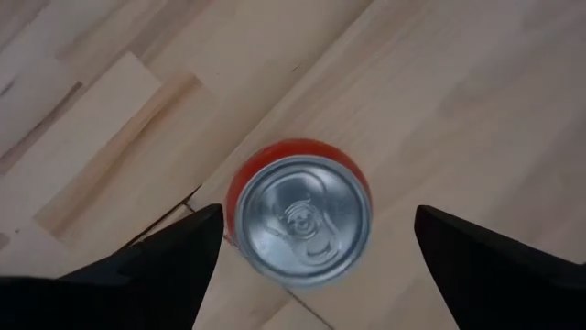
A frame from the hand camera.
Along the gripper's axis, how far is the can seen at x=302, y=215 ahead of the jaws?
The can seen at x=302, y=215 is 8 mm ahead.
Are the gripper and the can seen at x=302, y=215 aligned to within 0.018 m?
Yes
